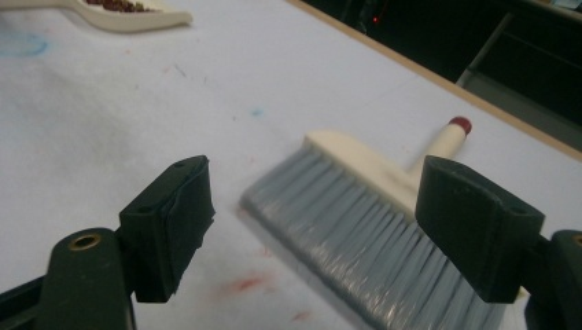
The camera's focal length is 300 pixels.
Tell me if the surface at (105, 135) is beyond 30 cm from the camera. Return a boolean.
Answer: False
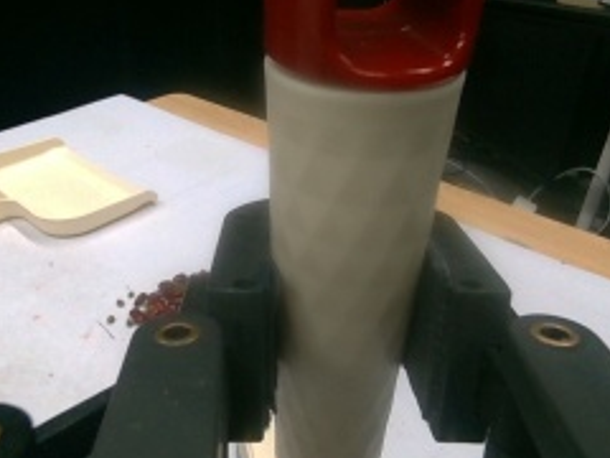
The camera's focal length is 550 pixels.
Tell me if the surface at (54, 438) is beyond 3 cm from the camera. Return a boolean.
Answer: True
